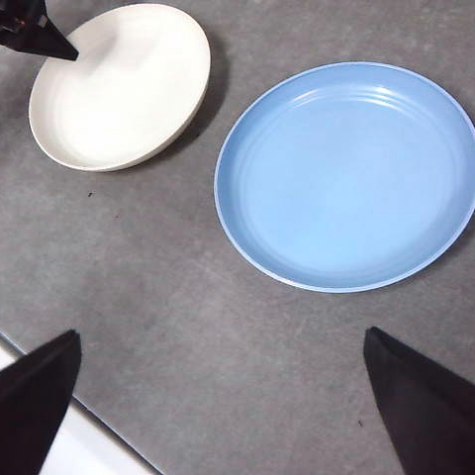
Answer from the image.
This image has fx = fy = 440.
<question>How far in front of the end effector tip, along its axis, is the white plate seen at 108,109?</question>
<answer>15.1 inches.</answer>
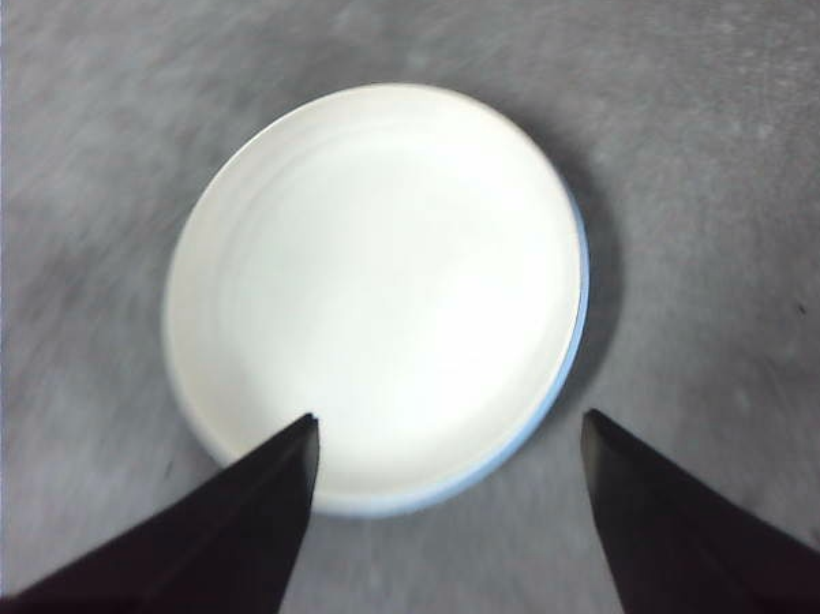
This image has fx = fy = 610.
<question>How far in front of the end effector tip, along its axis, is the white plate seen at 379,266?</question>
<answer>7.4 inches.</answer>
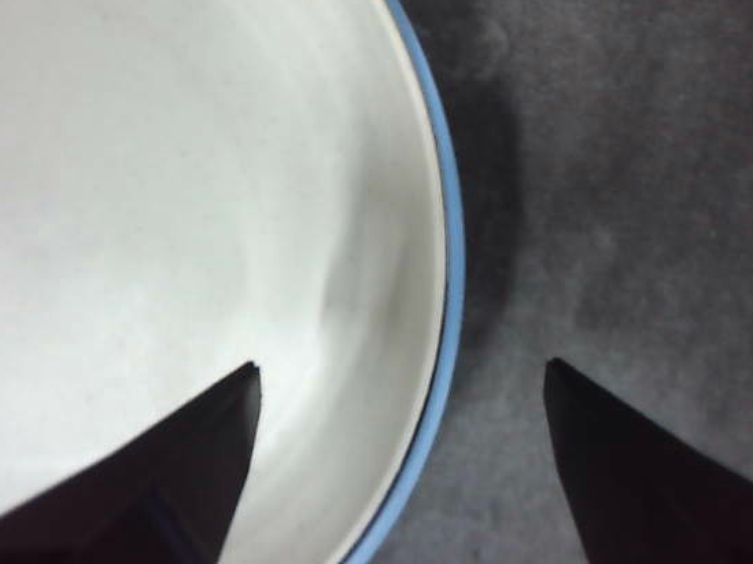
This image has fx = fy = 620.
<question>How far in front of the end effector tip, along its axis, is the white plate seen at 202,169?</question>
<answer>1.7 inches.</answer>
